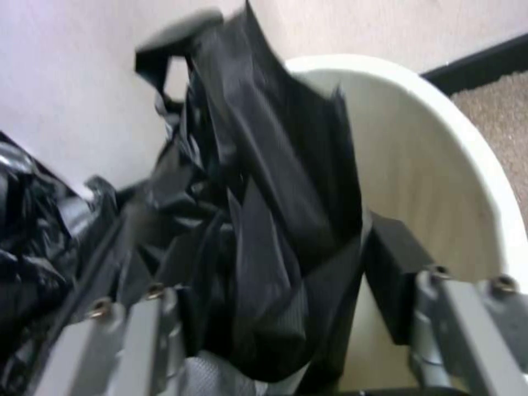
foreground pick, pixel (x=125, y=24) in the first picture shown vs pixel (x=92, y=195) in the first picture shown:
Pixel (x=125, y=24) in the first picture shown.
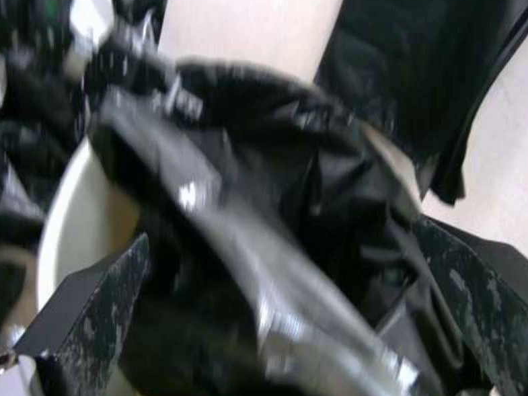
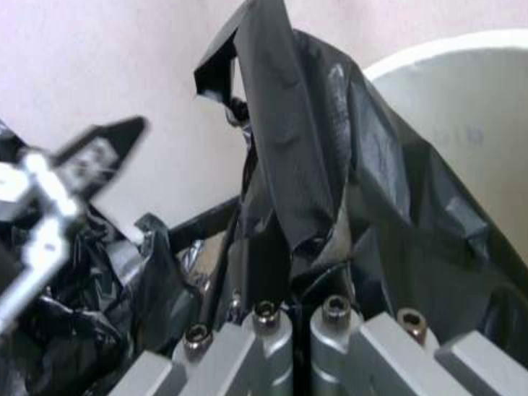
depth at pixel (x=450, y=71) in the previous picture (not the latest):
15 inches.
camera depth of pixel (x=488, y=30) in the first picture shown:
17 inches.
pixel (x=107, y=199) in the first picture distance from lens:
27 inches.
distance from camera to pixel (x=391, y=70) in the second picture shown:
18 inches.
